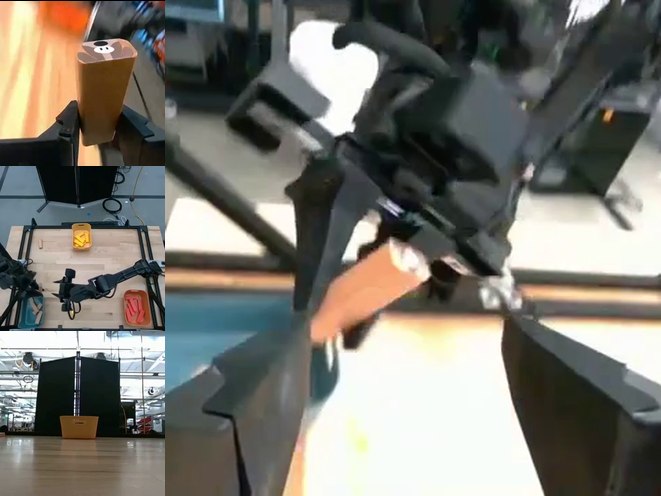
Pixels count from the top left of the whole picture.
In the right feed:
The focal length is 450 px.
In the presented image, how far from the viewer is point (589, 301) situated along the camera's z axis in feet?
1.984

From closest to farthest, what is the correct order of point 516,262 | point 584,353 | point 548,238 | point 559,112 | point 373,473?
point 584,353 < point 559,112 < point 373,473 < point 516,262 < point 548,238

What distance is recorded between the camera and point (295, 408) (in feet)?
0.283

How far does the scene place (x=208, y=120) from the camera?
237.0 centimetres

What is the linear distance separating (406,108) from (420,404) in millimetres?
312

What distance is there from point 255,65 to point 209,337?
223.4cm

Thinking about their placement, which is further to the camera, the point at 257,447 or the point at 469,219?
the point at 469,219

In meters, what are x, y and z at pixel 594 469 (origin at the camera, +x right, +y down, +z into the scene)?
(0.028, 0.034, 0.072)

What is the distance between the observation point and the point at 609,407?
0.069 metres

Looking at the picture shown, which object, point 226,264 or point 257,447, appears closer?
point 257,447

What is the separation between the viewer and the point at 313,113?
8.44 inches

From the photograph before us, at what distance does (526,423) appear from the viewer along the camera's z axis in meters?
0.092

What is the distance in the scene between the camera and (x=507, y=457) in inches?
16.81

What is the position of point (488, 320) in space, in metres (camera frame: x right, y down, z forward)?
(0.088, 0.087, 0.551)

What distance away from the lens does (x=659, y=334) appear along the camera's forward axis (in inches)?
23.75

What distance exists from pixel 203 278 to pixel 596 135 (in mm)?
2243

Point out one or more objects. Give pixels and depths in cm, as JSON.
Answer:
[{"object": "held block", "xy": [363, 292], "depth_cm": 21.5}]

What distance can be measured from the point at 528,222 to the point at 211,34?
2.093 m
